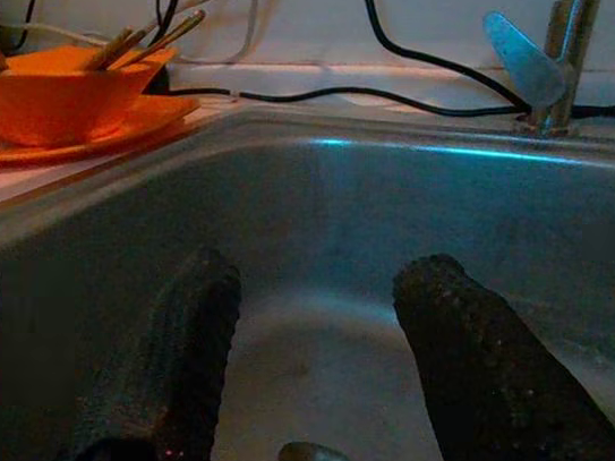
1. nearer the camera? pixel 365,162 or pixel 268,51
pixel 365,162
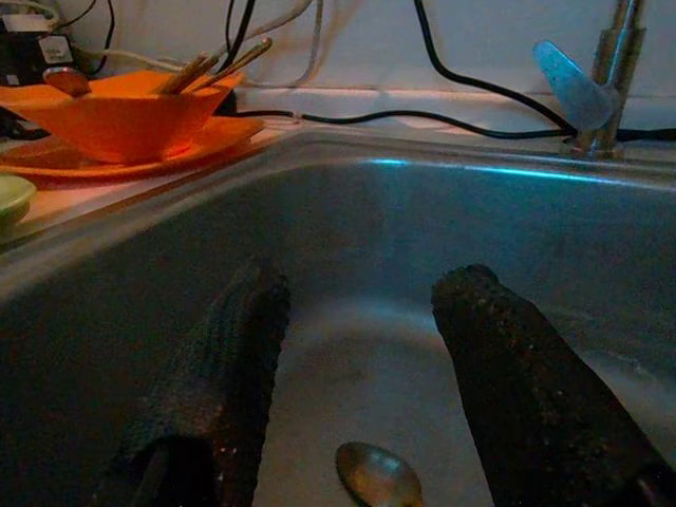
2. nearer the camera? pixel 233,49 or pixel 76,316
pixel 76,316
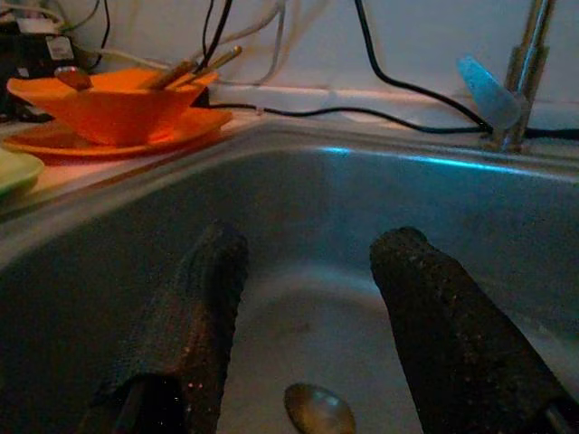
3. nearer the camera? pixel 379,115 or pixel 455,40
pixel 455,40
